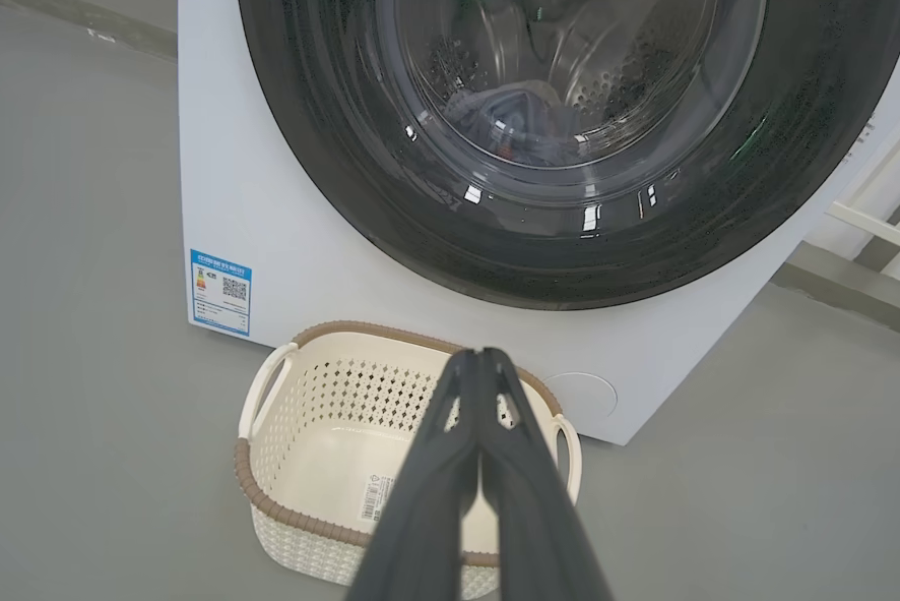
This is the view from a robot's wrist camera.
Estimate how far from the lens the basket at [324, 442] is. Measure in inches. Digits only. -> 21
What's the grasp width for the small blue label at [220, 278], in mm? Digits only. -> 65
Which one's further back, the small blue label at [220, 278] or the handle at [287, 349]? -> small blue label
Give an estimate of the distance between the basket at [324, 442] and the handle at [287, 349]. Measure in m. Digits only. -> 0.14
